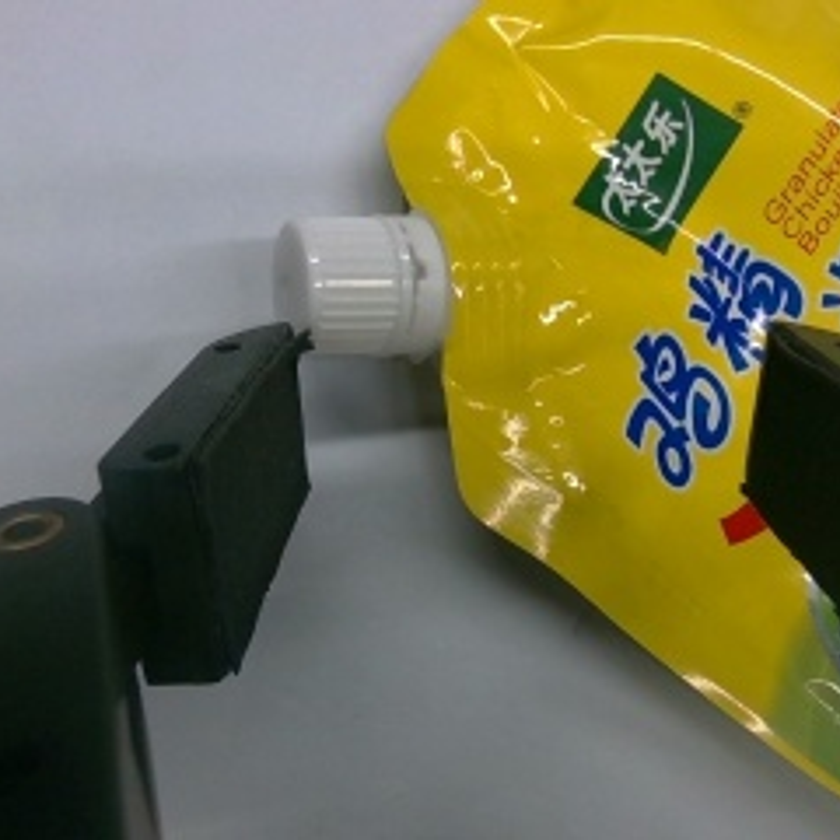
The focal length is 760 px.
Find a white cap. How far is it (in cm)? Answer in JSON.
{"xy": [358, 264], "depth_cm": 10.6}
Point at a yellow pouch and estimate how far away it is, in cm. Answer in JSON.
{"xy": [698, 169], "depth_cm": 13.9}
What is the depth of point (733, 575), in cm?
12.3
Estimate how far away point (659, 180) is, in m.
0.14
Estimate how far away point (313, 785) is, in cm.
10.9
